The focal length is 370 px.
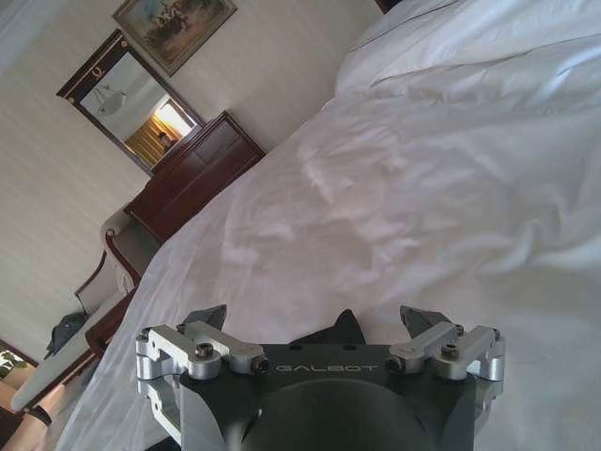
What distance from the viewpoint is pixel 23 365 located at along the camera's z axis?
178.04 inches

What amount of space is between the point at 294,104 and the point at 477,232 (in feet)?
10.471

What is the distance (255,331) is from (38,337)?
4252 mm

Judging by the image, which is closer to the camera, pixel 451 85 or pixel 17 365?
pixel 451 85

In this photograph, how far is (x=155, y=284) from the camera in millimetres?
1150

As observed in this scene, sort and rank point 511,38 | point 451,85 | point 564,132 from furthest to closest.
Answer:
point 451,85 → point 511,38 → point 564,132

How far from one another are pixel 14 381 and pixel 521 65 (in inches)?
229.06

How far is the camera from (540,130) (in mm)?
376

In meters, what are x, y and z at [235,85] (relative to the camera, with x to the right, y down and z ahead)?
(-0.538, -1.249, 3.207)

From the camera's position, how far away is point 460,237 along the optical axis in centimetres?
35.0

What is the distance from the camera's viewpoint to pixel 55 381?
10.178 ft

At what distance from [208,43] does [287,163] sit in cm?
254.7

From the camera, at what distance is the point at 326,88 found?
10.845 feet

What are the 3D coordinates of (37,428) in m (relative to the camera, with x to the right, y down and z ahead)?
(-2.416, 1.862, 3.400)

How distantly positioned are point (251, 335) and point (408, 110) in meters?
0.497

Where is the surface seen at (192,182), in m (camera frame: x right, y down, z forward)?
(-0.850, -0.374, 2.984)

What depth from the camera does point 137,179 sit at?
3.358 m

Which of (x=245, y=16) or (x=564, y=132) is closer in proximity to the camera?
(x=564, y=132)

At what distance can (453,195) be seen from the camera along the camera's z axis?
15.75 inches

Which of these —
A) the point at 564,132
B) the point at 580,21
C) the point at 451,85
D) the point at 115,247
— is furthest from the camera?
the point at 115,247

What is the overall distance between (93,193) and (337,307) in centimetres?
352.4

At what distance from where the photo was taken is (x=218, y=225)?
1.095m

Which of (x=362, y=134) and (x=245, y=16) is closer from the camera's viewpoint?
(x=362, y=134)
